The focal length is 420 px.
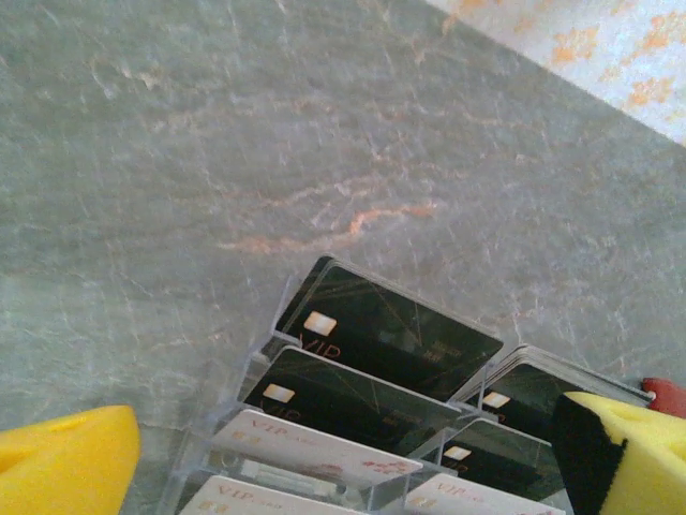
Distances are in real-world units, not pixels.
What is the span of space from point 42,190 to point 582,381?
28.1 centimetres

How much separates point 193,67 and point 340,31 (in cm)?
14.1

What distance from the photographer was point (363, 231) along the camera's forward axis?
0.998ft

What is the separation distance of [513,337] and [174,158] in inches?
11.22

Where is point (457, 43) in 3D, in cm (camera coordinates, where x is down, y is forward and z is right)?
(-22.2, 43.4, 12.4)

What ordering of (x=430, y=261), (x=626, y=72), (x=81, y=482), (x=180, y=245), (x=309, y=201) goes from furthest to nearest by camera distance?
(x=626, y=72), (x=430, y=261), (x=309, y=201), (x=180, y=245), (x=81, y=482)

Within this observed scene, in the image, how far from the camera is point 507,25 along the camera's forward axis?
0.457 m

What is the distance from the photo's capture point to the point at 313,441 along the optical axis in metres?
0.175

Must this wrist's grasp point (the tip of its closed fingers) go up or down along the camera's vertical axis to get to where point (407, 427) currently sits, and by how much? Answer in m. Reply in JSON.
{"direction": "down", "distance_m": 0.041}

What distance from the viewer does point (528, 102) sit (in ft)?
1.516

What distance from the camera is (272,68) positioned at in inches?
12.32

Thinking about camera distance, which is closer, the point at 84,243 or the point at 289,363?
the point at 289,363

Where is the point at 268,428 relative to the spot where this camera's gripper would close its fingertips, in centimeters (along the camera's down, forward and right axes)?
(3.4, 7.6, -2.9)

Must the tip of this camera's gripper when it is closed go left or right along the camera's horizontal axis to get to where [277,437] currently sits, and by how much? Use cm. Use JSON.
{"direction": "left", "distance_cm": 2.7}

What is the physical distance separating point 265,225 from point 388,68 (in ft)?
0.662

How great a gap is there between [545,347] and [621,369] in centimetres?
10.2

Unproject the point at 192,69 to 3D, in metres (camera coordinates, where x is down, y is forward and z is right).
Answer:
(-0.127, 0.282, -0.098)

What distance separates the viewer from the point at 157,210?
242mm

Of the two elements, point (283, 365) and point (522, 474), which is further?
point (522, 474)

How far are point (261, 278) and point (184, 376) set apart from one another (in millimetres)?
70

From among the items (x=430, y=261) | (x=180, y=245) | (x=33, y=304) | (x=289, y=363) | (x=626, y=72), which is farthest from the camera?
(x=626, y=72)

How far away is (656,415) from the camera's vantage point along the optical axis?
3.02 inches

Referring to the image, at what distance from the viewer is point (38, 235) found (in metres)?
0.211

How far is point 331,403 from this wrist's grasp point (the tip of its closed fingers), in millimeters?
87

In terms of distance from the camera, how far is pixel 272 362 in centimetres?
16.0

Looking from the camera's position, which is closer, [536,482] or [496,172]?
[536,482]

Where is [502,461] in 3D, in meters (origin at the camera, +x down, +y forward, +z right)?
(0.101, 0.207, 0.081)
